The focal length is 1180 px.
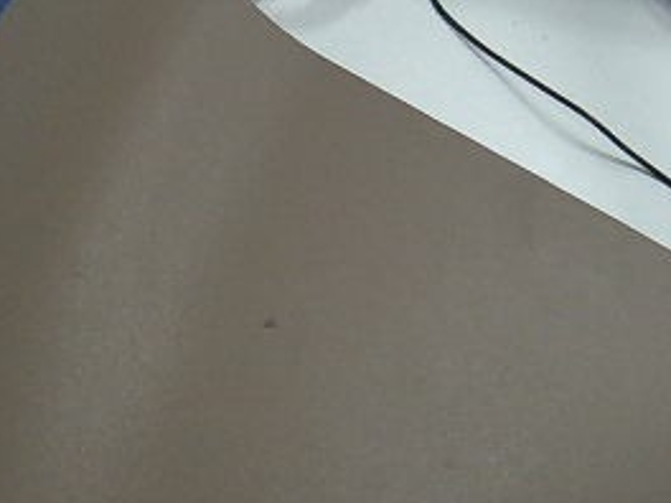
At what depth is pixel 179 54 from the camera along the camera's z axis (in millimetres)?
401

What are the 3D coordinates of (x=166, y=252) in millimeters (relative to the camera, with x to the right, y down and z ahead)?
(-51, 0, 359)

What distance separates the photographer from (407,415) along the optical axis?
0.37 m

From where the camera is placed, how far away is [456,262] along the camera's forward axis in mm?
408

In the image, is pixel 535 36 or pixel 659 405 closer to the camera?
pixel 659 405

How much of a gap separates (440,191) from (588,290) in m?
0.07

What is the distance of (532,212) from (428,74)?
0.20 metres

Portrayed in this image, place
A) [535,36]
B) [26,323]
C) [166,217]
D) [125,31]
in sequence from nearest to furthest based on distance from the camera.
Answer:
[26,323] < [166,217] < [125,31] < [535,36]

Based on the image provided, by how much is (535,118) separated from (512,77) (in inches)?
1.06

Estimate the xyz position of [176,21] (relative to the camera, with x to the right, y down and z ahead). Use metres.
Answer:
(-0.054, -0.078, 0.407)

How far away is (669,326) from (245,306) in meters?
0.17

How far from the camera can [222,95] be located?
400 mm

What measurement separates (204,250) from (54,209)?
4.7cm

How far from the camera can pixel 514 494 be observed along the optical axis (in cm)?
37.0

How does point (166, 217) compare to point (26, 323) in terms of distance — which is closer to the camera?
point (26, 323)

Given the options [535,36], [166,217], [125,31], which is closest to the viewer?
[166,217]

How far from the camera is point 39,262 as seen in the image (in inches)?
13.30

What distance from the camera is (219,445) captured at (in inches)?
13.13

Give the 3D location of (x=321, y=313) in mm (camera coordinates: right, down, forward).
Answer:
(-4, 20, 373)

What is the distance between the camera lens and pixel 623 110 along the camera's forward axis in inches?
26.56

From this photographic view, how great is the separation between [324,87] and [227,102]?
0.134 feet

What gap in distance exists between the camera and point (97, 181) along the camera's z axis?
1.183 ft
